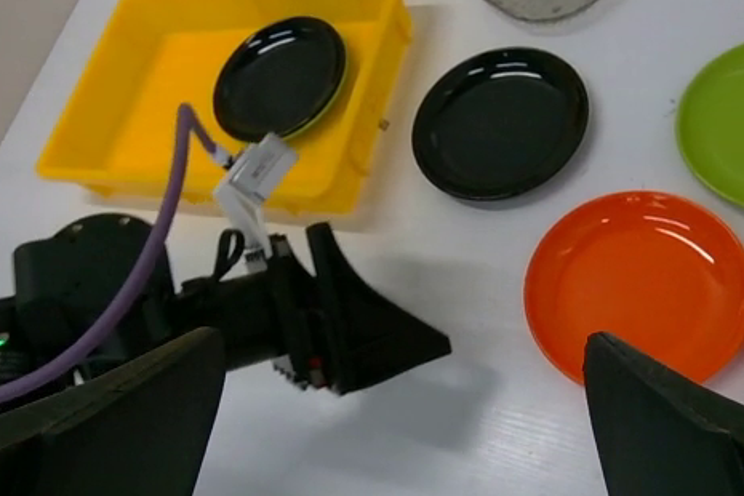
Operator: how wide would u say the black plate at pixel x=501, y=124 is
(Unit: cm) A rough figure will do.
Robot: roughly 15 centimeters
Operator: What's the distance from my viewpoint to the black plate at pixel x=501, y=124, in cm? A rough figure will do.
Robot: roughly 53 centimeters
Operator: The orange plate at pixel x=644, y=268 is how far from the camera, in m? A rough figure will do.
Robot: roughly 0.45 meters
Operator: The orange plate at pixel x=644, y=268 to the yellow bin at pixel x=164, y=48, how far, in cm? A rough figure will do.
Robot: roughly 62 centimeters
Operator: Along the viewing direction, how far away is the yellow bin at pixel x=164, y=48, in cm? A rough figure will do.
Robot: roughly 75 centimeters
